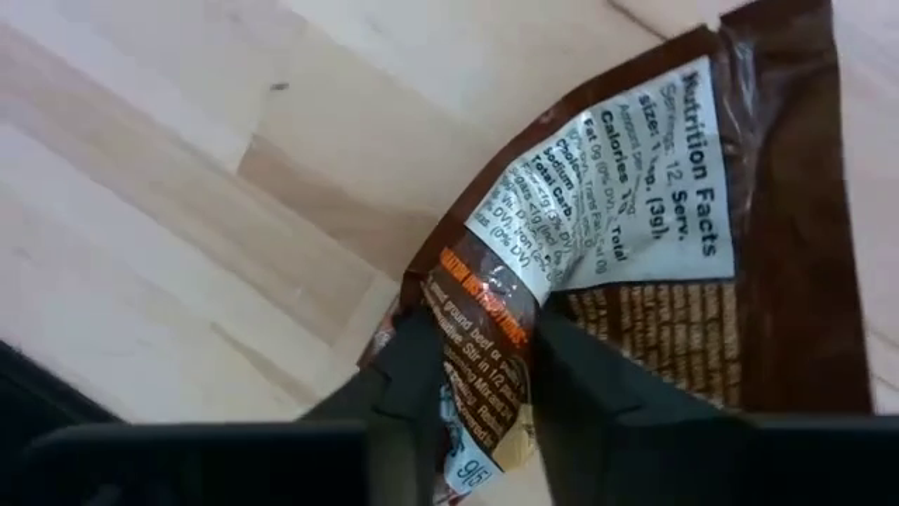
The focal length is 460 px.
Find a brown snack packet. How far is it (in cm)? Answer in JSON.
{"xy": [651, 218], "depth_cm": 9.3}
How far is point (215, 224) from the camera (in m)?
0.123
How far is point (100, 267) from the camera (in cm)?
13.3
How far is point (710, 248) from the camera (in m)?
0.090
